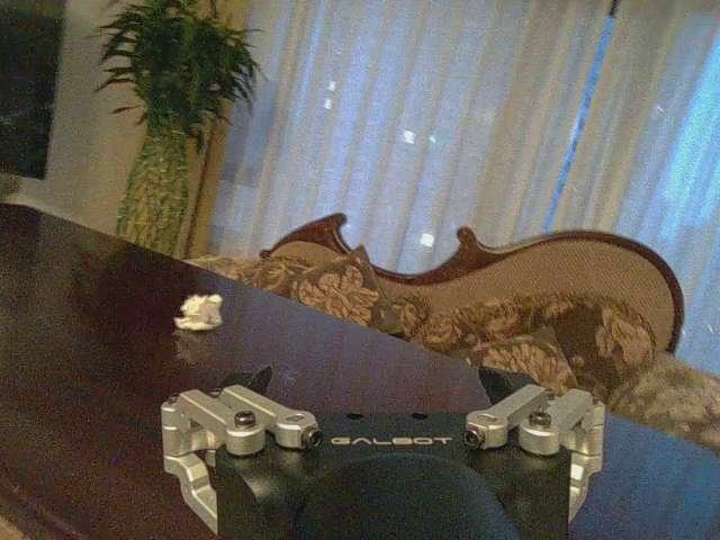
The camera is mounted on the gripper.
The range from the camera to the wad at 200,311 is 0.46 metres.
When the surface at 389,224 and the surface at 65,242 are compared by distance to the camera, the closer is the surface at 65,242.
Of the surface at 138,78 and the surface at 379,114, the one nearer the lens is the surface at 138,78.
The camera is separated from the surface at 682,246 by 2.07 metres.
Seen from the camera, of the surface at 306,317 and the surface at 377,147 the further one is the surface at 377,147.
The Euclidean distance from the wad at 200,311 to the surface at 138,78 measures 1.99 metres.
